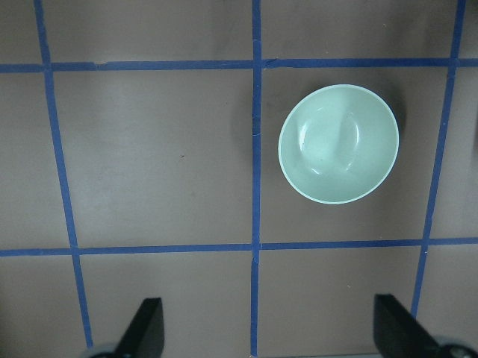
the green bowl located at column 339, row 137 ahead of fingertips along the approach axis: 29cm.
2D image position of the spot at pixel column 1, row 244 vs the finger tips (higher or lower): Higher.
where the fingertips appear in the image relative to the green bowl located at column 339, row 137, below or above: Below.
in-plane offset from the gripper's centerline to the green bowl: 11cm right, 8cm up.
